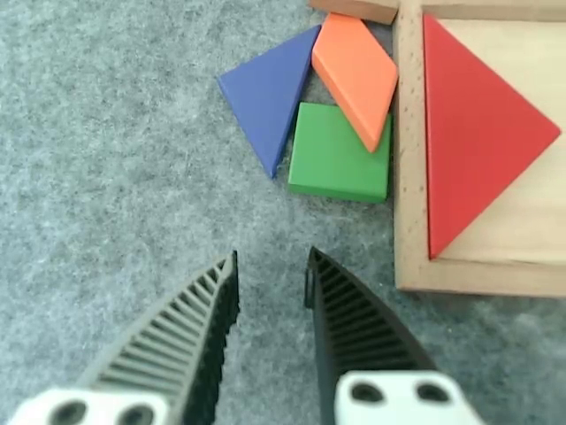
What's the distance to the blue triangle near (270, 97) from the camera position? Tell me briefly.
Depth: 150 millimeters.

Depth reading at the spot at (486, 94)? Tell me briefly.
It's about 140 millimeters away.

Next: the spot at (547, 382) or the spot at (176, 15), which is closer to the camera? Tell me briefly.
That would be the spot at (547, 382).

Is the spot at (526, 339) more in the foreground than the spot at (179, 103)?
Yes

Give me the range from the camera to the spot at (498, 55). Tell me briefly.
I'd say 152 millimeters.

what is distance of the spot at (21, 253) to the camera
Tell me briefly.
148 millimeters, roughly.

